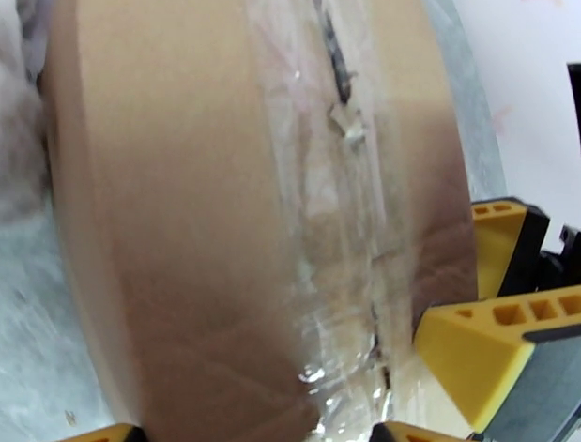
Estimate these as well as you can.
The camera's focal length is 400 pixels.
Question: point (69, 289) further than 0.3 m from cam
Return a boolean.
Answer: false

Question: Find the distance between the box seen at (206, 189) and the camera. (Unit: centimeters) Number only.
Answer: 8

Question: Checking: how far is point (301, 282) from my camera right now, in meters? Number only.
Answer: 0.09

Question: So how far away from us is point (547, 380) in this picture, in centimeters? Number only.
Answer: 9

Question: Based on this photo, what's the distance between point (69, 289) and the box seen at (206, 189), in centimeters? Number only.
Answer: 16

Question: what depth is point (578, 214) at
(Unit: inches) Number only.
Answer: 20

